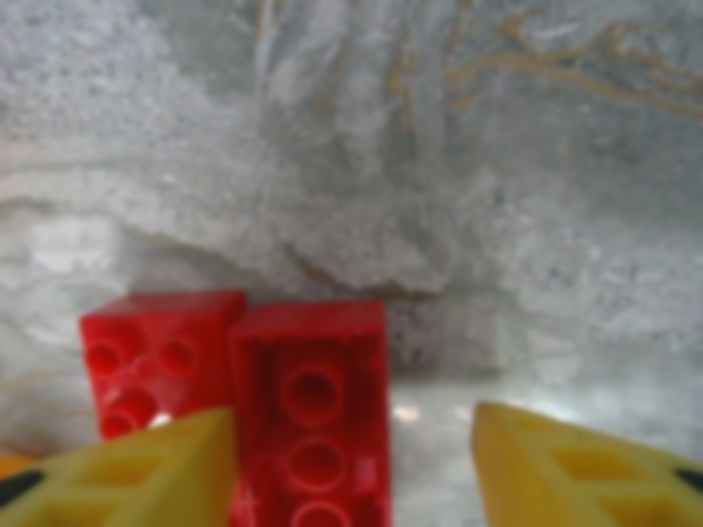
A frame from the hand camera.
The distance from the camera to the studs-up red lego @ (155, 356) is 93 millimeters.
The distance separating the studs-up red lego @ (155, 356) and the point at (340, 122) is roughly 67 millimeters.
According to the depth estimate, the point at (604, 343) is 106 millimeters from the camera.
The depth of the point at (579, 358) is 107 millimeters.
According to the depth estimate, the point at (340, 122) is 99 millimeters from the camera.
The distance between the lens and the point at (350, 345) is 93 millimeters.
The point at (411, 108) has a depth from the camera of 98 millimeters.
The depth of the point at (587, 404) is 110 millimeters.
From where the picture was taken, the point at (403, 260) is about 105 millimeters away.
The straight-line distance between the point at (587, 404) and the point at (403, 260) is 61 millimeters.
